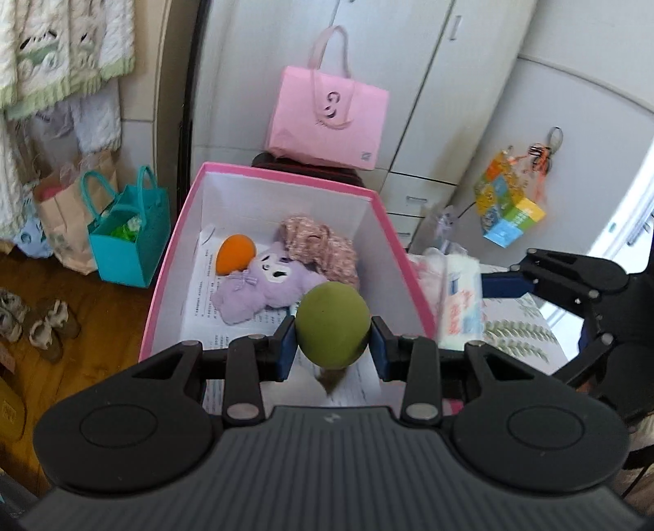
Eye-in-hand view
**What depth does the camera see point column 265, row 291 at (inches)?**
The camera is 11.6 in from point column 265, row 291.

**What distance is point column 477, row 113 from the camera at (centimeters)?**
Depth: 99.1 cm.

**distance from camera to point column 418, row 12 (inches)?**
27.7 in, roughly.

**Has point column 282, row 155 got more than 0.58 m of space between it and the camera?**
Yes.

